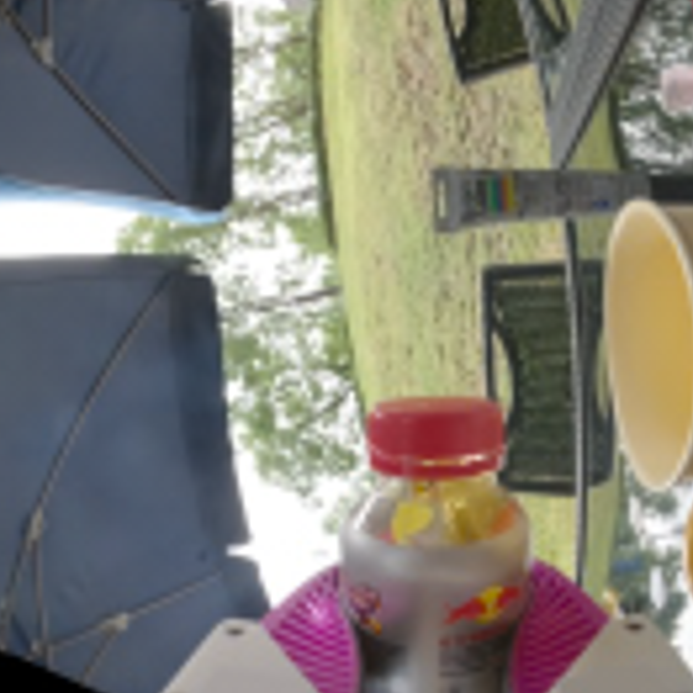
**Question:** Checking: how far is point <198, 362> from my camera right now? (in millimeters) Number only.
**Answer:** 1826

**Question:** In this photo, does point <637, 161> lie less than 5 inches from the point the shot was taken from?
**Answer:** No

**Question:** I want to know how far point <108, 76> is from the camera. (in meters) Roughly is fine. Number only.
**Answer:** 1.47

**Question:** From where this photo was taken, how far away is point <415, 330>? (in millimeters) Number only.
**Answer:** 4249

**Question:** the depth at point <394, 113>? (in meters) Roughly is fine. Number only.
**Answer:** 3.95

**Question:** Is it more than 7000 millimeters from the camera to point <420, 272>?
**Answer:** No

